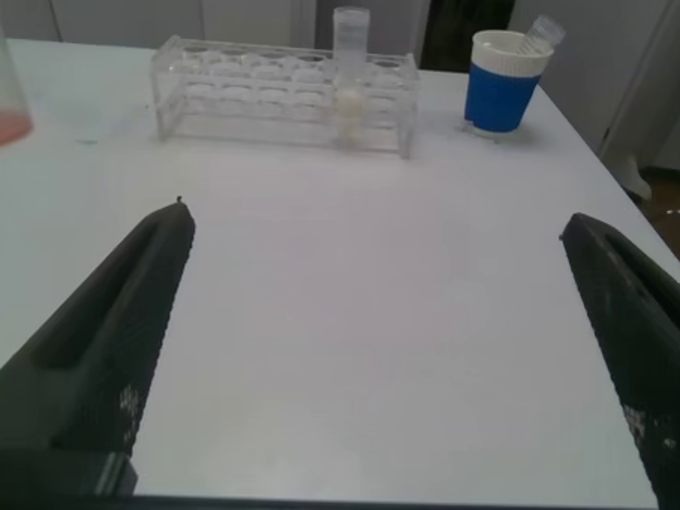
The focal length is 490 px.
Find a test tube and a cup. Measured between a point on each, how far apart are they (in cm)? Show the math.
Test tube: at (545, 33), depth ≈ 46.9 cm
Cup: at (507, 71), depth ≈ 45.7 cm
Offset across the image ≈ 5.9 cm
Depth offset = 46.9 − 45.7 = 1.2 cm
Straight-line distance = √(offset across the image² + depth offset²) = √(5.9² + 1.2²) = 6.0 cm
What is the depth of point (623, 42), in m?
1.38
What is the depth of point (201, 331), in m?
0.28
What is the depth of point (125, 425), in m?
0.08
